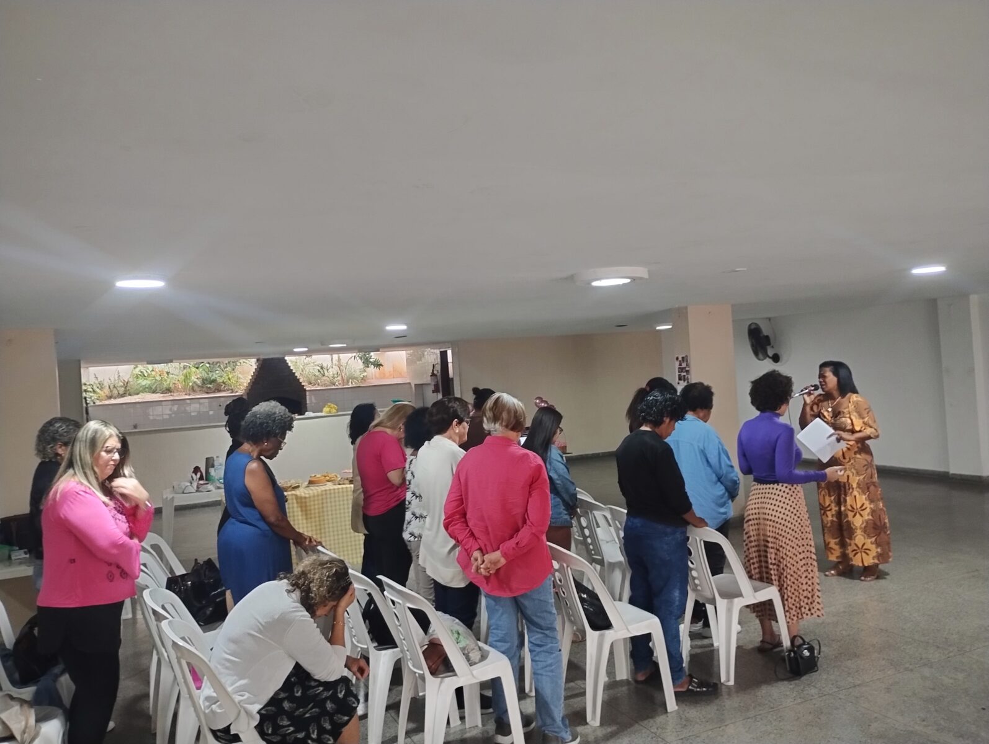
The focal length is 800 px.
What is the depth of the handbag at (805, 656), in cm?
431.4
